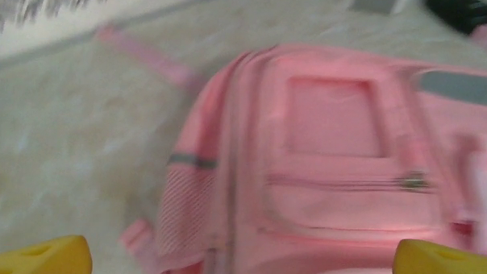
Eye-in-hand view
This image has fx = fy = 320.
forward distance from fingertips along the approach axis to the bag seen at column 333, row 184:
3.8 in.
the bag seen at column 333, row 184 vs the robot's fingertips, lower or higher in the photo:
Higher.
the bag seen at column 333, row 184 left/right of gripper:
Right.
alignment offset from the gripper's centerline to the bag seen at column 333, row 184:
Right by 2.3 in / down by 1.6 in.
